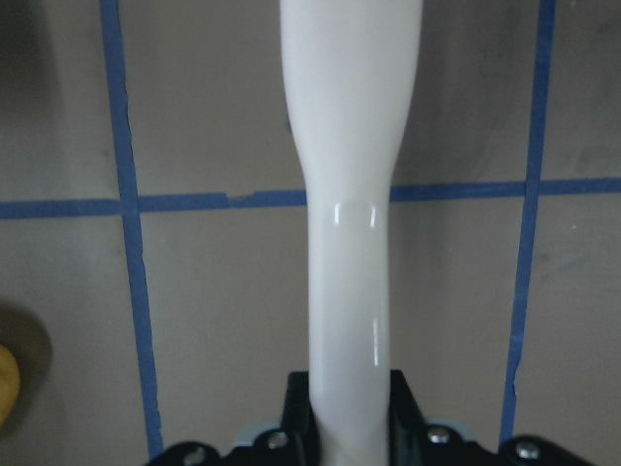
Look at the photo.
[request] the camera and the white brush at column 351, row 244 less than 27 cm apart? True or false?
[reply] true
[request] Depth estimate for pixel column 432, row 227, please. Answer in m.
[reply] About 0.287 m.
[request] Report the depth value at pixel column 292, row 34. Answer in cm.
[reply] Depth: 13.3 cm.
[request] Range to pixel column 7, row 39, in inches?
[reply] Approximately 9.3 in.
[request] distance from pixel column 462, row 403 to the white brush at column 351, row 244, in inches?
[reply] About 9.5 in.
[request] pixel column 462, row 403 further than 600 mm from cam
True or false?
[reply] false
